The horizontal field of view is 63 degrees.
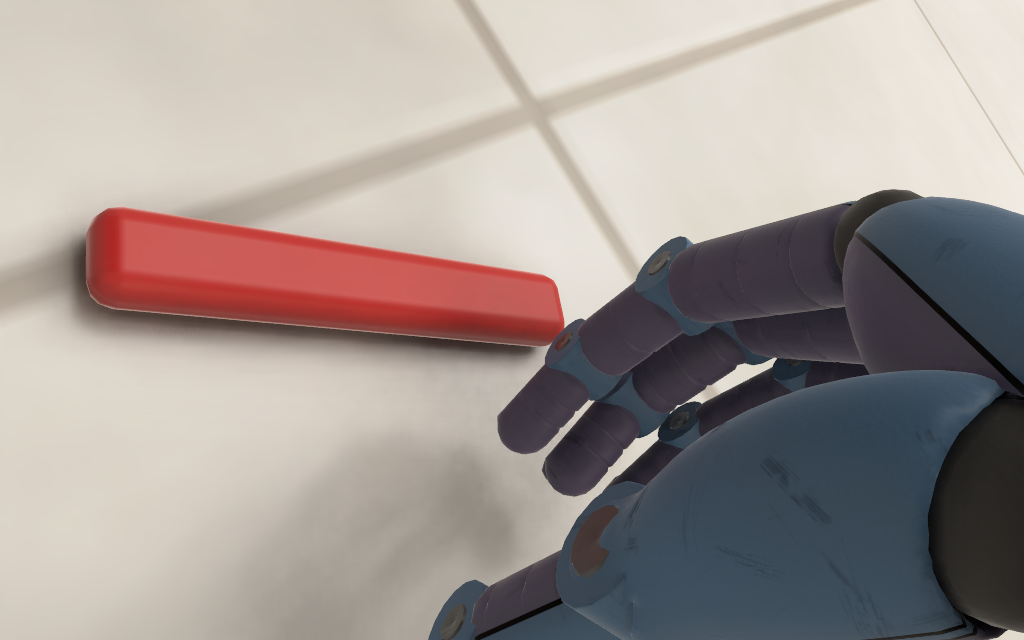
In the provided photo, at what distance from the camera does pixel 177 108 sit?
0.209 metres

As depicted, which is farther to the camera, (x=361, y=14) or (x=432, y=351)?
(x=361, y=14)

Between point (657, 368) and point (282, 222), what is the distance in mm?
102

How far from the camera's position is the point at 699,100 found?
1.236ft

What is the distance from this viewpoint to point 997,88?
0.704 m

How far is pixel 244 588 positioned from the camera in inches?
6.87

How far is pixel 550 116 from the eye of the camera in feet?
0.995

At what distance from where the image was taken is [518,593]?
0.135 metres

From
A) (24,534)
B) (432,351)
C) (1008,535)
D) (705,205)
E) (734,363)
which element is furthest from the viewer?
(705,205)

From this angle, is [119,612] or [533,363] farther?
[533,363]

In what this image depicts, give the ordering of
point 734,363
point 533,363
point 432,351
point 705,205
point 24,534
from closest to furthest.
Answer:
1. point 24,534
2. point 734,363
3. point 432,351
4. point 533,363
5. point 705,205

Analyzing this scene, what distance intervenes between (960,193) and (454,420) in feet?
1.502

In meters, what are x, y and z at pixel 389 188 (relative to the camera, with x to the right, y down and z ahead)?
(-0.035, -0.038, 0.242)

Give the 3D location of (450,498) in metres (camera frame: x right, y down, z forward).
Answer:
(-0.016, 0.046, 0.214)

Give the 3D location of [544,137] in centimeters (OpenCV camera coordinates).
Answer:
(1.2, -6.5, 29.6)

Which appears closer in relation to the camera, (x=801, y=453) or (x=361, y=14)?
(x=801, y=453)

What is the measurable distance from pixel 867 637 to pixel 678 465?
29 mm

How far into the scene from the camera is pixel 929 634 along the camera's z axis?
8.4 centimetres

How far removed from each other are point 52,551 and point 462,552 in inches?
3.64

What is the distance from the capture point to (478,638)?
14.0cm

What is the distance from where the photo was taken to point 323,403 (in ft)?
0.664

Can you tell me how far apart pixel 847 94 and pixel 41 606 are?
0.477 meters

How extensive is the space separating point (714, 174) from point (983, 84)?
458mm
